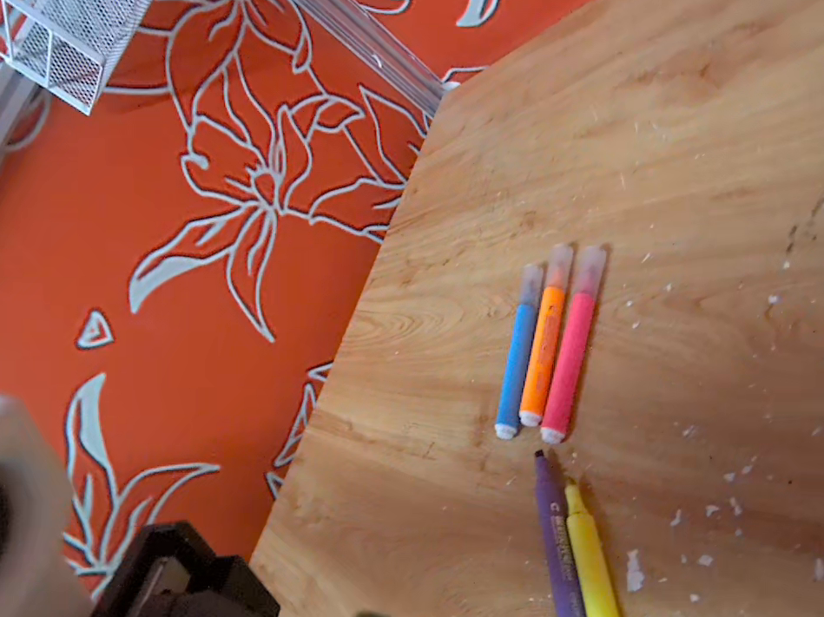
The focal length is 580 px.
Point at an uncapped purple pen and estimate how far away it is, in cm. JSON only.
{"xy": [557, 564], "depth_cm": 32.2}
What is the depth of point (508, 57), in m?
0.690
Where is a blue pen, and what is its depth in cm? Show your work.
Location: (517, 351)
Edges: (505, 440), (533, 263)
Span in pixels = sqrt((533 - 505)^2 + (440 - 263)^2) = 179 px
Real span ≈ 13.8 cm
Distance from the camera = focal length * real span / span in pixels = 580 * 13.8 / 179 = 44.7 cm
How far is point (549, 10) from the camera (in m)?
0.648
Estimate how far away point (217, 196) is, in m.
0.709
